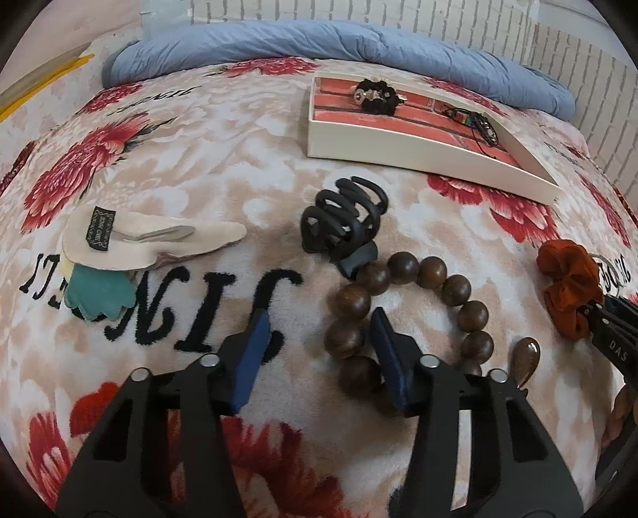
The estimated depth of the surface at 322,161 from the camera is 20 centimeters.
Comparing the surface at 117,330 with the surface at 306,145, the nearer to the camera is the surface at 117,330.
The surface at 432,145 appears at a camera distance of 18 centimeters.
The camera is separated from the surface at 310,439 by 8 centimeters.
